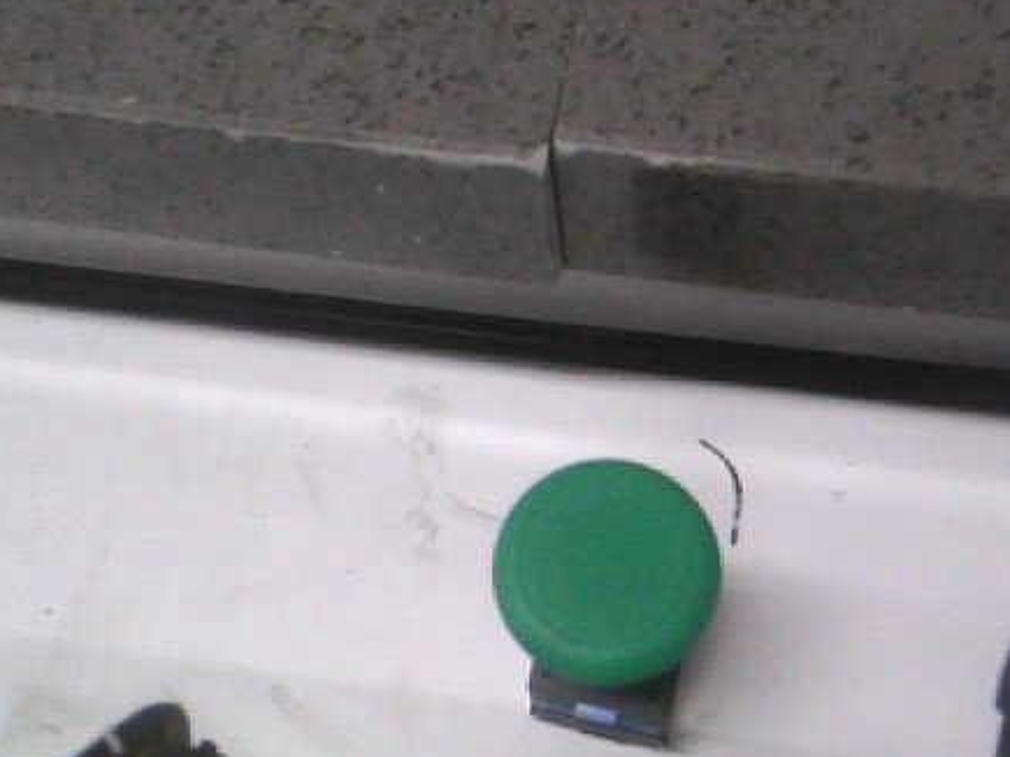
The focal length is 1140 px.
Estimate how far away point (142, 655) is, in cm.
25.7
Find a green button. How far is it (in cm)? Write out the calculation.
Pixel: (607, 574)
Endpoints: (607, 458), (607, 686)
Span in the image = 686 − 458 = 228 px
Actual span ≈ 3.8 cm
Distance from the camera = focal length × actual span ÷ span in the image = 1140 × 3.8 ÷ 228 = 19.0 cm
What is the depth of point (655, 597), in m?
0.185
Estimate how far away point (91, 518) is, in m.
0.272
